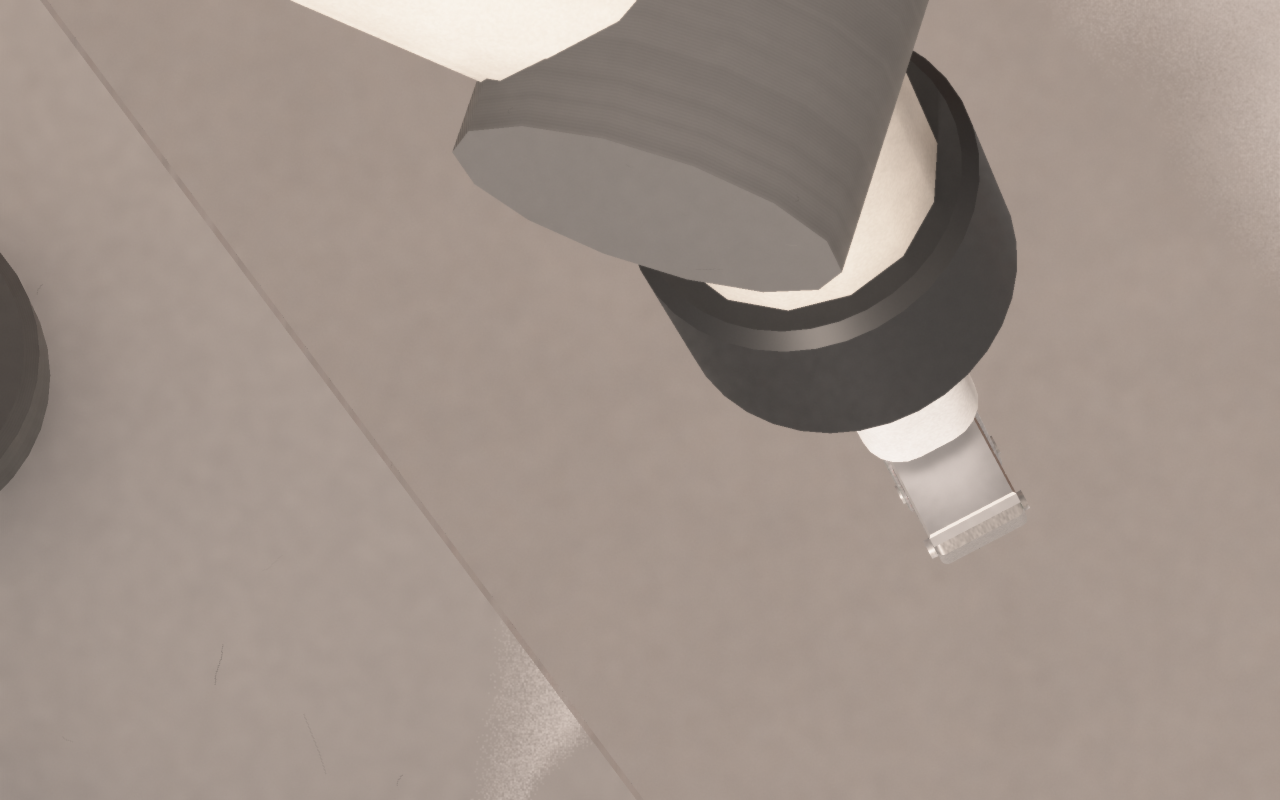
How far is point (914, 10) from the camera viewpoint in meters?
0.79

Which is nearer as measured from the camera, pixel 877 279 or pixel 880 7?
pixel 880 7

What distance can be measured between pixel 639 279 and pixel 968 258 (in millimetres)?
1206

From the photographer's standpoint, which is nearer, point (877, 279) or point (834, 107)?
point (834, 107)

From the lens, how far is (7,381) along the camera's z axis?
49.92 inches

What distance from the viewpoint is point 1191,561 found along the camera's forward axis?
2.02 metres

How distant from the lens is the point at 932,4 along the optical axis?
209.0 centimetres

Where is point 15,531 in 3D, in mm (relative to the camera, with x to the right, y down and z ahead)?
(-189, 40, 1293)

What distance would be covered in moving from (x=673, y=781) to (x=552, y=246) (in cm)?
26.6

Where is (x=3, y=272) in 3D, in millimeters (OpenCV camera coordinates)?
(-190, -38, 1277)

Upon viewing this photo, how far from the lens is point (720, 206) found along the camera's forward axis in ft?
2.52

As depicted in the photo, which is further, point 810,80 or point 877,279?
point 877,279

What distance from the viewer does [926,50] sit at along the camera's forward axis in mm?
2084

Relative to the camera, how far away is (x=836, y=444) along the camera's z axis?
203.6 cm

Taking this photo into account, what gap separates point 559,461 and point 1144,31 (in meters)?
0.36

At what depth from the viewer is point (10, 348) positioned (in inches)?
50.01

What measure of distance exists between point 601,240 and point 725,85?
0.07 metres

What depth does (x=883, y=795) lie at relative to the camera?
6.549ft

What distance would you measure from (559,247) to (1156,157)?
29.3 cm

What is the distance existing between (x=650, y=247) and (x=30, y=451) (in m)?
0.52

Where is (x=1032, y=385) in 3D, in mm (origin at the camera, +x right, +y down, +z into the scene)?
(188, -7, 2045)
